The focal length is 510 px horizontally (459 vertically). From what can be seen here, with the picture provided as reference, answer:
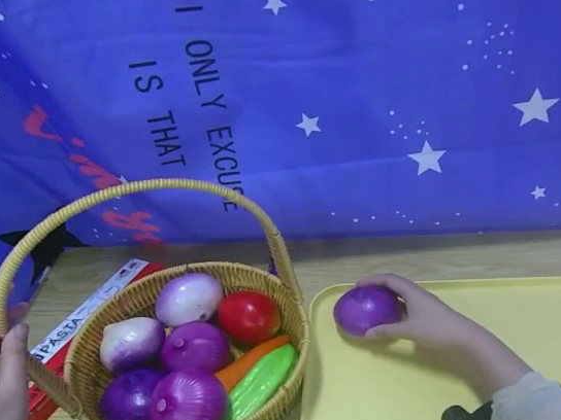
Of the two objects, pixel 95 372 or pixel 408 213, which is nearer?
pixel 95 372

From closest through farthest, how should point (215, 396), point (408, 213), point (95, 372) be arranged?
point (215, 396) < point (95, 372) < point (408, 213)

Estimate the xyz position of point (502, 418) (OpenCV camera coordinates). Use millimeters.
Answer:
(193, 202, 403)

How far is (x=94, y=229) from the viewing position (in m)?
0.746

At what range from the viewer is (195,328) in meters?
0.549

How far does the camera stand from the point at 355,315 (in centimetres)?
55.5

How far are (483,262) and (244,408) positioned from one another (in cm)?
39.7

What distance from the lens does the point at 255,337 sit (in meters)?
0.571

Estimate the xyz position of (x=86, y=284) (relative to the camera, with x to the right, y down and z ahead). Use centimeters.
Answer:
(-27.9, 12.3, 76.4)

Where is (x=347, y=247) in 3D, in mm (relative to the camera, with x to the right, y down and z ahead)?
(100, 63, 749)

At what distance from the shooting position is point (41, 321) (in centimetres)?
70.7

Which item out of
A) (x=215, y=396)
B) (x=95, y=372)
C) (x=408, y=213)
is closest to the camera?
(x=215, y=396)

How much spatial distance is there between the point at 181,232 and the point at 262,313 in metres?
0.196

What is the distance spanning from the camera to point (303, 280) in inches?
27.10

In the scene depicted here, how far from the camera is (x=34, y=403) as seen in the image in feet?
1.813

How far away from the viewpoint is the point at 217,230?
2.239ft

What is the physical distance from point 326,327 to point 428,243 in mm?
247

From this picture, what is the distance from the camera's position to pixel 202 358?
541mm

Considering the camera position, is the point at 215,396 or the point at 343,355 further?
the point at 343,355

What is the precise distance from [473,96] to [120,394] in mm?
516

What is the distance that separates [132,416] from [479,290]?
436 millimetres

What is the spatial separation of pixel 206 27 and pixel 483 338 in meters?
0.436
